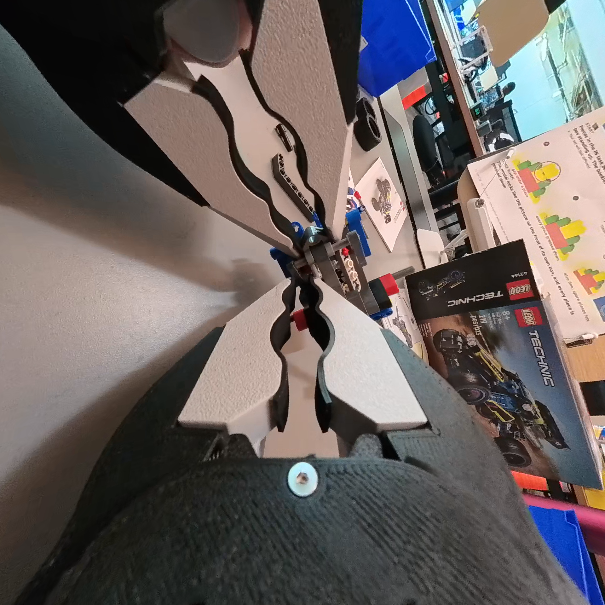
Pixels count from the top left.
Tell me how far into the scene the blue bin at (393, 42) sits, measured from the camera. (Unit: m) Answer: Close to 0.364 metres.
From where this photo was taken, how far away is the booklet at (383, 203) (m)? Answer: The camera is 0.382 metres from the booklet at (383, 203).
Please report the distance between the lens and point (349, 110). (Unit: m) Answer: Point (349, 110) sits about 0.092 metres away.
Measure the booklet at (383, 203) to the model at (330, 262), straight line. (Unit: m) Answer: About 0.286 metres.
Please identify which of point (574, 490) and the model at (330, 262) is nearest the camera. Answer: It's the model at (330, 262).
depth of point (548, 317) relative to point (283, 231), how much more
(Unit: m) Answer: About 0.137 metres.
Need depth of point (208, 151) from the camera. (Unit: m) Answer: Point (208, 151) sits about 0.094 metres away.
